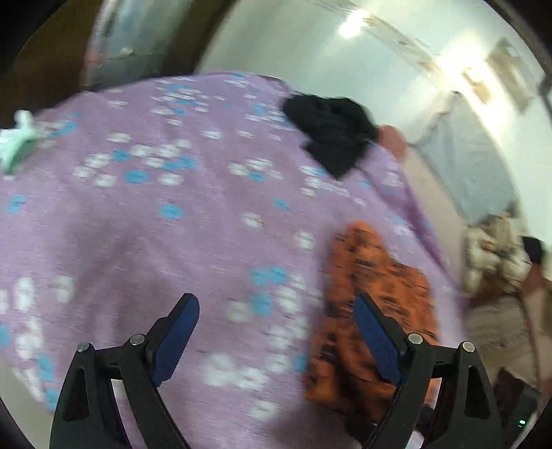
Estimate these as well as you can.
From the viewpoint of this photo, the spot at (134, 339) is 6.7 cm away.
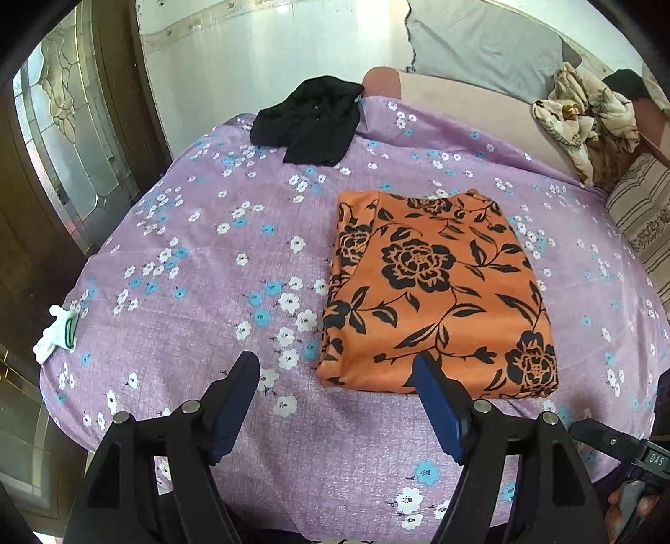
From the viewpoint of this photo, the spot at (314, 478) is 16.2 cm away.
